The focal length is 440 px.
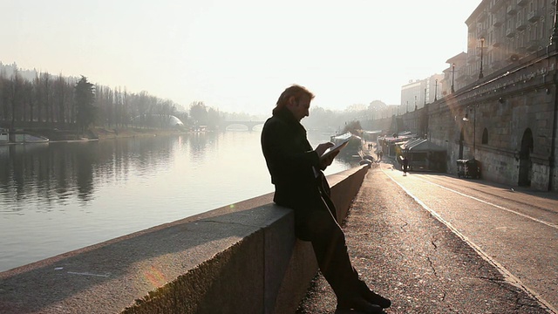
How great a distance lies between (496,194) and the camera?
1819cm

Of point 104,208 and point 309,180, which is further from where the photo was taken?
point 104,208

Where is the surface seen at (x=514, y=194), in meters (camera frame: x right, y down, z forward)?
(10.14, 1.59, 18.84)

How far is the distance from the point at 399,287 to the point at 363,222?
4.18m

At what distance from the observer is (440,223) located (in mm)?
8797

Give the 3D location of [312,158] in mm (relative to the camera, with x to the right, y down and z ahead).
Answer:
(256, 10, 3346)

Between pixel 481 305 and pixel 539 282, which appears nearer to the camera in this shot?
pixel 481 305

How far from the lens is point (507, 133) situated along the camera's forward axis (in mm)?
27719

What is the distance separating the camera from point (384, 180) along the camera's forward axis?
25.8 meters

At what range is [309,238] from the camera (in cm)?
349

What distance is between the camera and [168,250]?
219 cm

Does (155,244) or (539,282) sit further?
(539,282)

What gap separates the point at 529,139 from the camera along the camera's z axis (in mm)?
25000

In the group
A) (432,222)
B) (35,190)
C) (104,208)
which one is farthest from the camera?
(35,190)

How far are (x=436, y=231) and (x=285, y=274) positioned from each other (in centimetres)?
524

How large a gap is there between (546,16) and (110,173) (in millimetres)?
46977

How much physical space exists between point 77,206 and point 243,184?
1724 centimetres

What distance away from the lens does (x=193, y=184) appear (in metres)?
42.1

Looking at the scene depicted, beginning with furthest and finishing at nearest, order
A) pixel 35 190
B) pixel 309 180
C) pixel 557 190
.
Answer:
pixel 35 190 > pixel 557 190 > pixel 309 180

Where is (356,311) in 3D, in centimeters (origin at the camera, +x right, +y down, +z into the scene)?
(64, 129, 366)

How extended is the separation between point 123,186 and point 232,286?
131 ft

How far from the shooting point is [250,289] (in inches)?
104

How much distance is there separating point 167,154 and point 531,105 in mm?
60777
